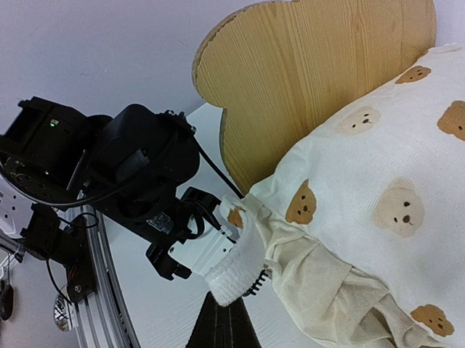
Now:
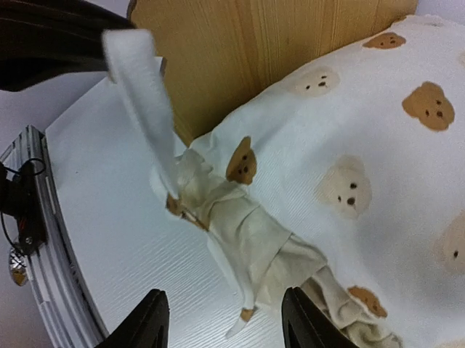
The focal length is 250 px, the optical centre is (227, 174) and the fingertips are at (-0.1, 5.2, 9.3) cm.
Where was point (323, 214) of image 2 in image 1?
[381, 238]
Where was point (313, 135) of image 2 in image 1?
[364, 165]
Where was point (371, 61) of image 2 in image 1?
[405, 94]
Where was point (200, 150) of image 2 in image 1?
[260, 196]
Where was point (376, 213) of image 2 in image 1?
[432, 227]
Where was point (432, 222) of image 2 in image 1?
out of view
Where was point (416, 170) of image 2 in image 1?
[460, 178]
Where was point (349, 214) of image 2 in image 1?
[406, 233]
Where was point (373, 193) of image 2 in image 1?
[426, 209]
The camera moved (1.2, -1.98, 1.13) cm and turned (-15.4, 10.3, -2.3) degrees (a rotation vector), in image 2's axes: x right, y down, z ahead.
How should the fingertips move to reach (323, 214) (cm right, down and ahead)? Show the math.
Same point in image 1: (381, 238)
Lens distortion: too large to triangulate
Depth ≈ 14.7 cm
Right of the camera ≈ 6.0 cm
Down from the camera ≈ 2.5 cm
From the fingertips = (right, down, depth) - fingertips = (6.0, 2.5, 14.7) - (-0.1, 5.2, 9.3) = (6.1, -2.7, 5.4) cm
Would closing now pinch that exact spot? no
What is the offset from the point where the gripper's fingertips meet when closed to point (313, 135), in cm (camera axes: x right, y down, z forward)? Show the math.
Same point in image 1: (364, 165)
Lens distortion: too large to triangulate
Depth ≈ 14.7 cm
Right of the camera ≈ 5.3 cm
Down from the camera ≈ -2.4 cm
From the fingertips = (right, down, depth) - fingertips = (5.3, -2.4, 14.7) - (-0.1, 5.2, 9.3) = (5.4, -7.6, 5.4) cm
Would closing now pinch that exact spot? no
